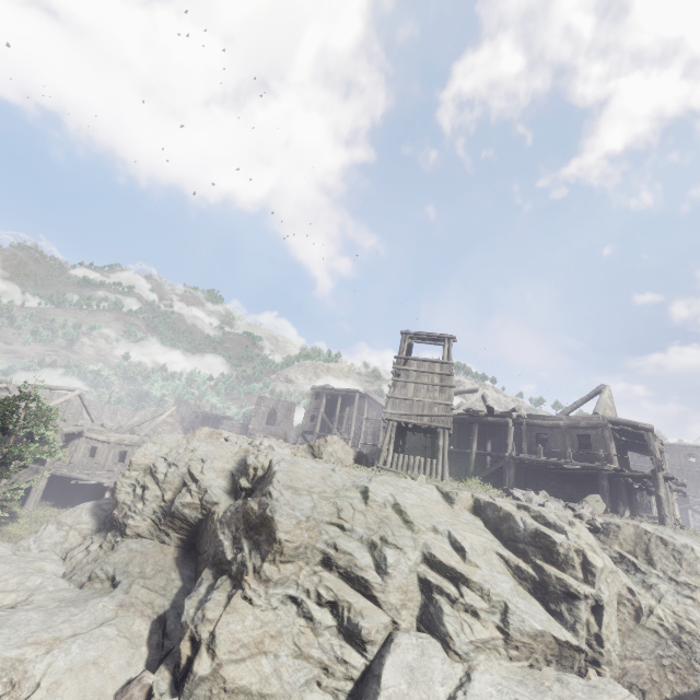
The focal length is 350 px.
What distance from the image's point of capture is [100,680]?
8125 millimetres

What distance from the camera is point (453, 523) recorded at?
37.3 feet

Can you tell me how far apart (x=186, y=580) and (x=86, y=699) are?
3.74m

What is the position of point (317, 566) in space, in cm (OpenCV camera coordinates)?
(-91, 607, 983)

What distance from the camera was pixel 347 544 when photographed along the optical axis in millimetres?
10023

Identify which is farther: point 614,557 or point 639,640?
point 614,557

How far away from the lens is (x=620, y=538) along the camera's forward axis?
12.2 metres

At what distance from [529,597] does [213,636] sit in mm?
8680

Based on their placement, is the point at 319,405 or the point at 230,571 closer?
the point at 230,571

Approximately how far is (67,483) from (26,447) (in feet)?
38.6

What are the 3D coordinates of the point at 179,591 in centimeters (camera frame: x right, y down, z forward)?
(-534, 757, 1098)

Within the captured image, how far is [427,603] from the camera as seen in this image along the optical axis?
9.67 meters

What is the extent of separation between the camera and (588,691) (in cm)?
902

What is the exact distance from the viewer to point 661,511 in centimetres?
1631

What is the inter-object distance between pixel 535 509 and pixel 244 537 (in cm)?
950

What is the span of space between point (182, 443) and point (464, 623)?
42.0 feet

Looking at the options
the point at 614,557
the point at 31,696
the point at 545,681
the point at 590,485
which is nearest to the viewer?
the point at 31,696

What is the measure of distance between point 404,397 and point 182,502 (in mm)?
11987

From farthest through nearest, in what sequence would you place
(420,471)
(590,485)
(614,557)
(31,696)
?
(590,485), (420,471), (614,557), (31,696)

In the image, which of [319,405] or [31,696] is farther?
[319,405]

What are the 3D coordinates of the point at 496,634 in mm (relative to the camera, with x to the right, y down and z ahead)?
(3817, 7447, 9148)

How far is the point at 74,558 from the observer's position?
12.8 m

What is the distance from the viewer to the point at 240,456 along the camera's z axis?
1480 cm
